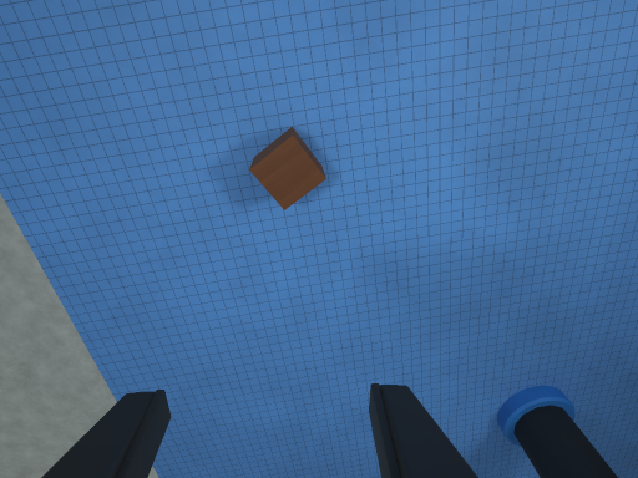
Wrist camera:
From the camera's viewpoint, is pixel (217, 247) closer in than the cube @ (288, 168)? Yes or no?
=> no
From the camera's viewpoint, is pixel (333, 403) closer in than pixel (112, 108)? Yes or no?
=> no
From the camera's viewpoint, is pixel (419, 257) closer in than pixel (293, 192)? Yes or no?
=> no
I'd like to know the distance between the cube @ (288, 168) and pixel (293, 192).
=> 1.9 centimetres
Distance of pixel (9, 188) from the lens?
=> 29.9 centimetres
Has pixel (430, 9) got more than 60 centimetres of space between it and the camera? Yes or no?
=> no
